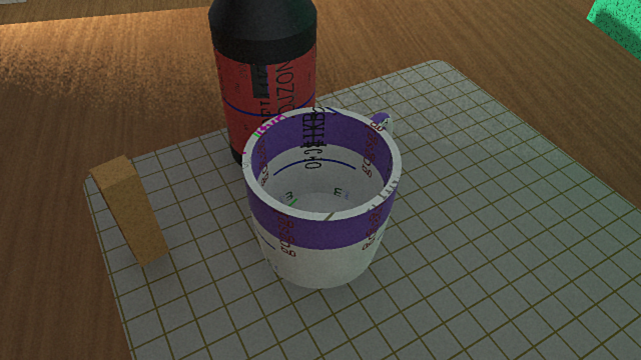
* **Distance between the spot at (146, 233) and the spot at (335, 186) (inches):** 5.2
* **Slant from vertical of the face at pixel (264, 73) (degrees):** 0
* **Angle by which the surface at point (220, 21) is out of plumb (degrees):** 33
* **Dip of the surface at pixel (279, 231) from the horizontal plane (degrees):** 89
